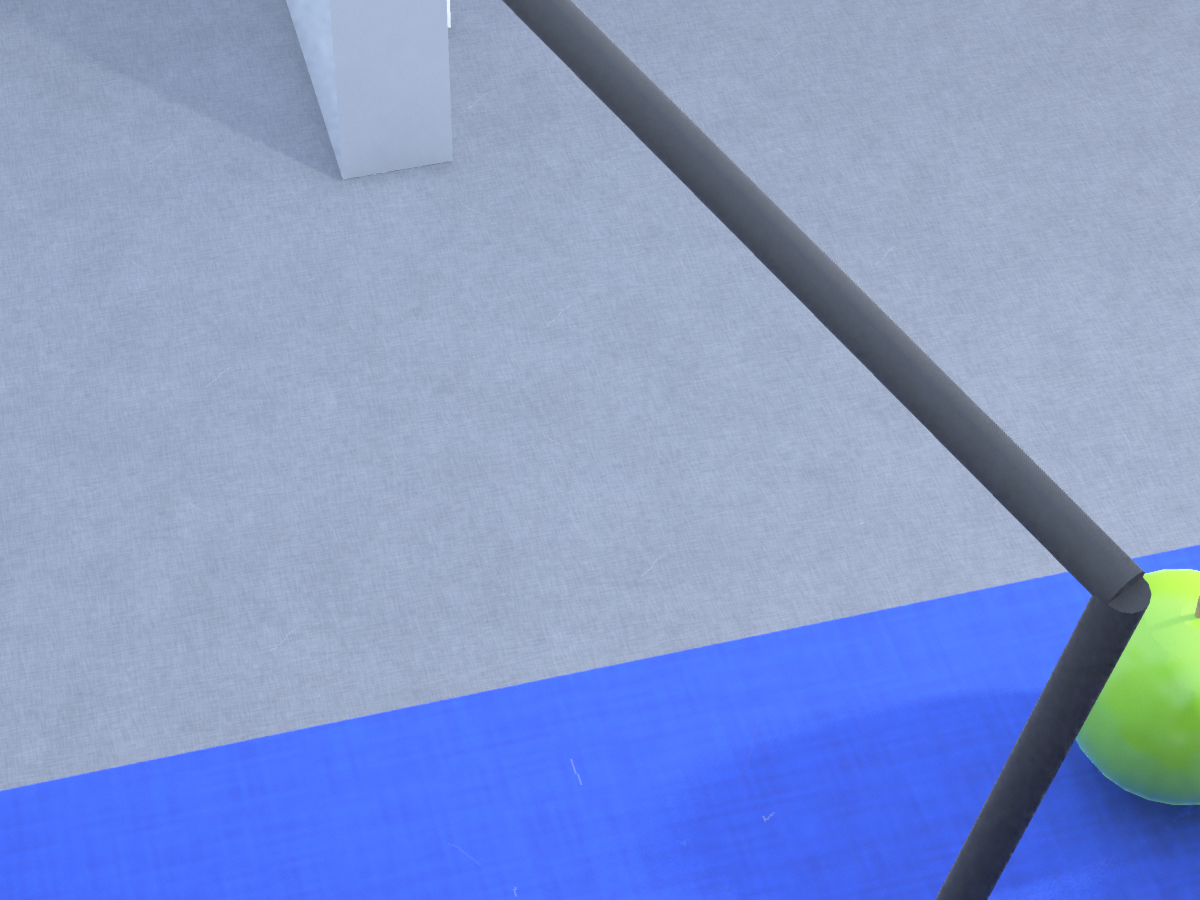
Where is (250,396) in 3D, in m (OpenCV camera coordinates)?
(-0.285, -0.044, 2.412)

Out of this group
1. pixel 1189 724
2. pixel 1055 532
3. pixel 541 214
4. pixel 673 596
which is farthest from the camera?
pixel 541 214

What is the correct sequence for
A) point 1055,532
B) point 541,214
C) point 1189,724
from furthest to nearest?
1. point 541,214
2. point 1189,724
3. point 1055,532

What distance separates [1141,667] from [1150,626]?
0.015m

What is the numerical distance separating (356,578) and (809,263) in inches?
63.79

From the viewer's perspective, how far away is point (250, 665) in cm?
221.7

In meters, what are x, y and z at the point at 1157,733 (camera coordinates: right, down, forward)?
(0.178, 0.091, 0.947)

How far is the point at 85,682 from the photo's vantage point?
2.205m

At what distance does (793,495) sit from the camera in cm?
234.0

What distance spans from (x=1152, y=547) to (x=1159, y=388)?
17.7 centimetres

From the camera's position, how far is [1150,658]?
0.948m

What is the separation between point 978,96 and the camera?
268.1cm

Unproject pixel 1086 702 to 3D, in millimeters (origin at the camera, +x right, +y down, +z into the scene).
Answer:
(112, 58, 683)

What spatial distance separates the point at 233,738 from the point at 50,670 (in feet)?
0.510

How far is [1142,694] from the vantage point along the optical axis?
0.947 metres

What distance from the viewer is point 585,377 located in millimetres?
2430

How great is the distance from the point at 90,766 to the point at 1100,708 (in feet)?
4.315

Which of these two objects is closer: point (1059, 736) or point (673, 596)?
point (1059, 736)

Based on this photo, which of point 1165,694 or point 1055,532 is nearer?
point 1055,532

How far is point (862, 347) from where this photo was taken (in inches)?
26.57

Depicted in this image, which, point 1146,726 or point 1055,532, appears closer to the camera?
point 1055,532

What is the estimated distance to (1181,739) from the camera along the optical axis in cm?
94.5

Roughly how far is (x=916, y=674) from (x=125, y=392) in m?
1.476
